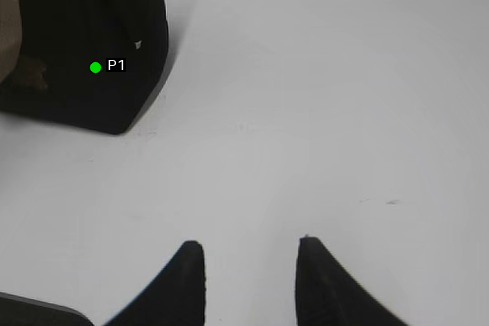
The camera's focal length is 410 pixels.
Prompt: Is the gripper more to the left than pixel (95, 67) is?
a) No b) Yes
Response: a) No

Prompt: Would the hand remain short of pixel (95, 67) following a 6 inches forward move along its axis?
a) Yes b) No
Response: a) Yes

